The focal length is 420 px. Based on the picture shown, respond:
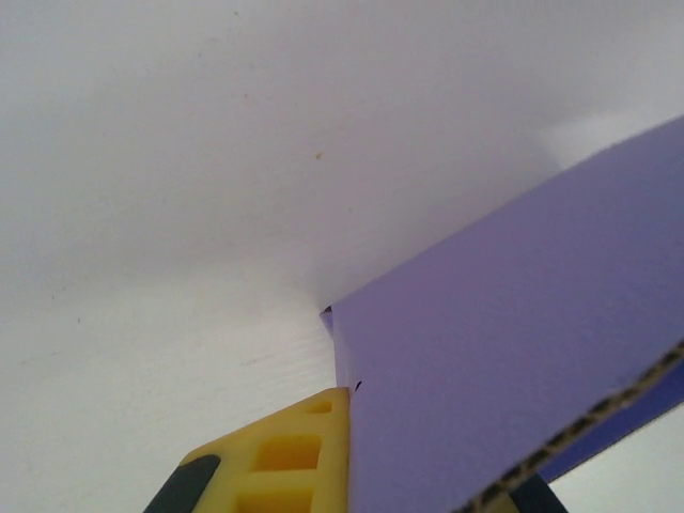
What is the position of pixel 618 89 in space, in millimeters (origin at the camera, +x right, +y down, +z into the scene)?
(157, -94, 233)

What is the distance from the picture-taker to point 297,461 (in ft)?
0.24

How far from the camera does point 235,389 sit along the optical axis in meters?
0.21

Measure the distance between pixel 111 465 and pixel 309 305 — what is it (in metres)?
0.12

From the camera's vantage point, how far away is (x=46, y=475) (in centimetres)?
19.9

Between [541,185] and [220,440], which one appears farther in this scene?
[541,185]

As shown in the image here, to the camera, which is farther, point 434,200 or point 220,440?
point 434,200

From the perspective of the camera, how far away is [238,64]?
0.721 feet

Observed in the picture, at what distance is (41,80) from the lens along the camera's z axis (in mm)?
212

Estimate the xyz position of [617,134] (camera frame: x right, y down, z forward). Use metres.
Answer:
(0.155, -0.068, 0.231)

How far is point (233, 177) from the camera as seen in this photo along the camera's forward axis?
0.706 ft

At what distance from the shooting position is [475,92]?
22.7cm

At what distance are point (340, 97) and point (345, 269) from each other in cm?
9.1

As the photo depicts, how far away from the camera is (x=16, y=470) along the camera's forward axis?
0.651 feet

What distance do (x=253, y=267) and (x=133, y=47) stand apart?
0.13 meters

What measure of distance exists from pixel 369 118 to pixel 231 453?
19.2cm

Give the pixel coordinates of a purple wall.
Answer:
(513, 353)
